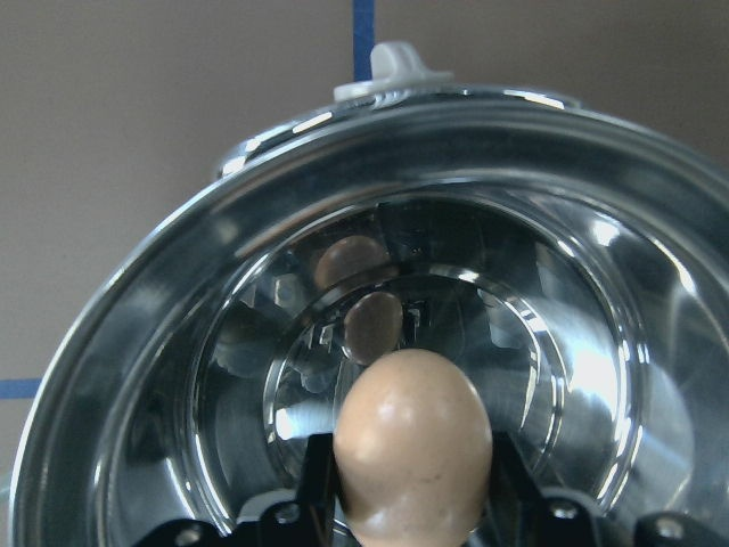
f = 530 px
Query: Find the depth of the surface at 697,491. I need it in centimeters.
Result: 19.1
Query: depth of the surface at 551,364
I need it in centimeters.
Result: 23.6
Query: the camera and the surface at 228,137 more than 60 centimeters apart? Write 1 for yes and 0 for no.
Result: 0
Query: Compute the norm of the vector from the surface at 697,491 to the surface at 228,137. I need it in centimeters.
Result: 24.1
